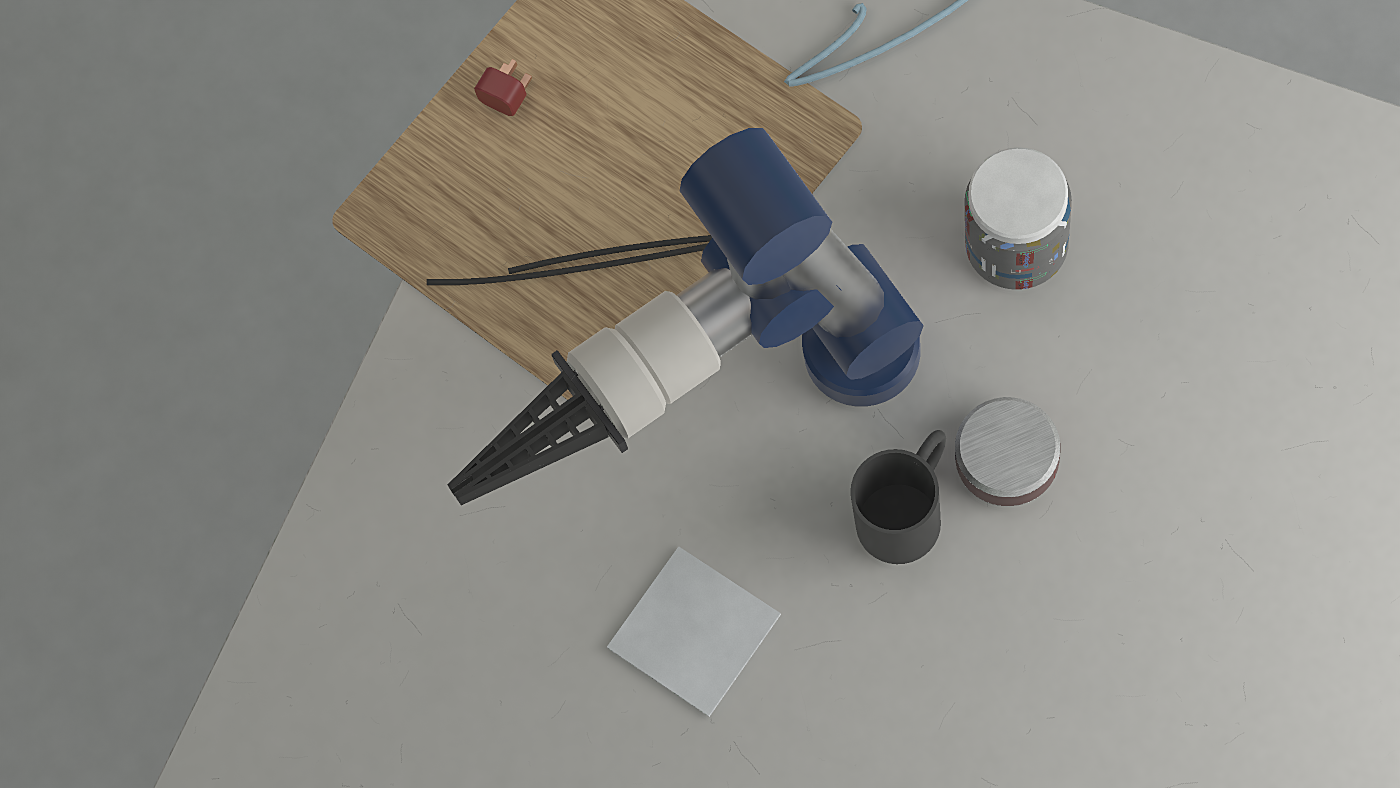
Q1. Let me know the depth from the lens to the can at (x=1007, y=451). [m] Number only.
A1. 2.22

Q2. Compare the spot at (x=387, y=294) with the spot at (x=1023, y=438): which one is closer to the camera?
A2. spot at (x=1023, y=438)

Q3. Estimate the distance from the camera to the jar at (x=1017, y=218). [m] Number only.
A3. 2.20

